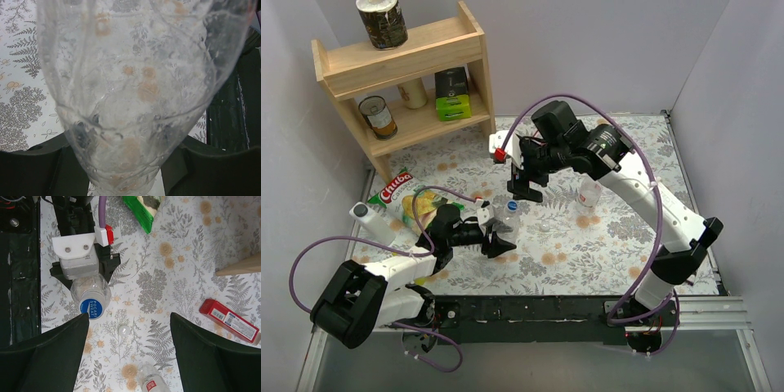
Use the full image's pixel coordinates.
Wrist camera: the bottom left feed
**Question:** What would you say the width of the pale whitish cap at x=123, y=329 is in centimeters? Format: JSON
**Answer:** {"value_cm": 3.4}

**Question:** Can you tell me whether the flat red box at x=230, y=320 or the blue-and-white cap at x=90, y=308 is closer to the camera? Format: JSON
**Answer:** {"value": "blue-and-white cap"}

**Question:** Need depth of the pale whitish cap at x=123, y=329 from the camera. Measure in centimeters. Format: JSON
**Answer:** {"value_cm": 44.3}

